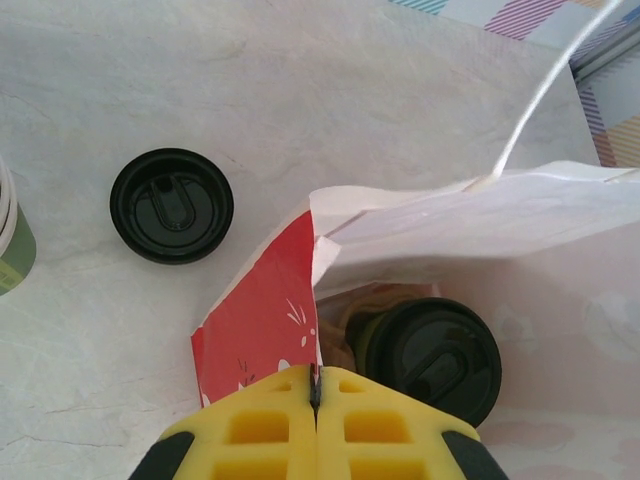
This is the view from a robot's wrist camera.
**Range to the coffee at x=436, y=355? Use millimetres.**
About 251 millimetres from the camera.

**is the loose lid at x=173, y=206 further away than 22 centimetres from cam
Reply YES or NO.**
YES

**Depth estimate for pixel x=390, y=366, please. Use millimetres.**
The camera is 249 millimetres from pixel x=390, y=366.

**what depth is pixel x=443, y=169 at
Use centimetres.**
Somewhere near 47.6 centimetres.

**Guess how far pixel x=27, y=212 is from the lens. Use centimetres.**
It's 28.9 centimetres away.

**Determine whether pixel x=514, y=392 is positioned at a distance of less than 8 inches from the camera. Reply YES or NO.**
NO

